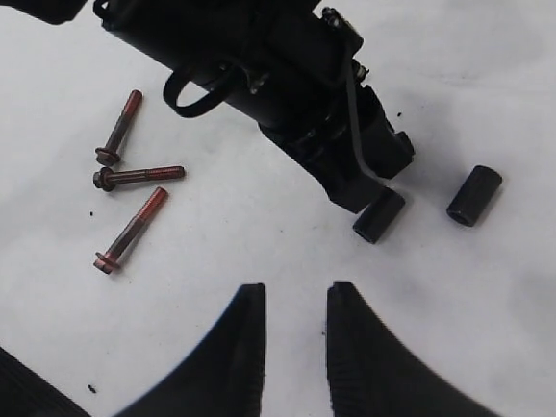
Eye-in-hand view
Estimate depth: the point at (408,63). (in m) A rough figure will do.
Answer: Maybe 0.34 meters.
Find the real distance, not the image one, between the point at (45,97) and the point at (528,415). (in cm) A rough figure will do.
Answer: They're about 47 centimeters apart.
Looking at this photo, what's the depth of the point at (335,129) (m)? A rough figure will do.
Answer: Its depth is about 0.22 meters.
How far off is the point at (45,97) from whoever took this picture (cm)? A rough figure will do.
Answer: Looks like 47 centimeters.
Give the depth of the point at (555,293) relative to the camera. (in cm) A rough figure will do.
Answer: Its depth is about 25 centimeters.
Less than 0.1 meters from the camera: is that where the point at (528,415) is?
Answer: No.
